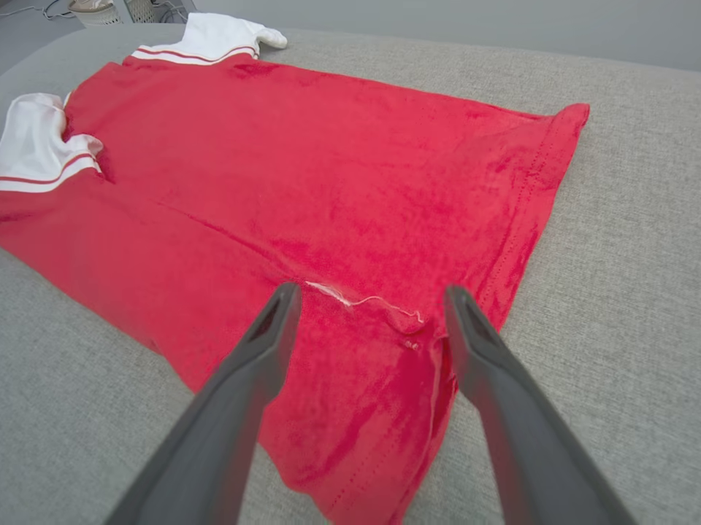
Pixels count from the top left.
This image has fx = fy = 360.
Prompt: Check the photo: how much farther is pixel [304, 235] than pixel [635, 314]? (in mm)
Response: Looks like 50 millimeters.

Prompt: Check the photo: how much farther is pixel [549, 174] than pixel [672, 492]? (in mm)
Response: Looks like 70 millimeters.

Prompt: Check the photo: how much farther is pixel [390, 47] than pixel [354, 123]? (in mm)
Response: Looks like 65 millimeters.

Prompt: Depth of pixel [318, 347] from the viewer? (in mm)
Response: The depth is 172 millimeters.

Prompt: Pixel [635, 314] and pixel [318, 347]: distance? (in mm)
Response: approx 149 millimeters

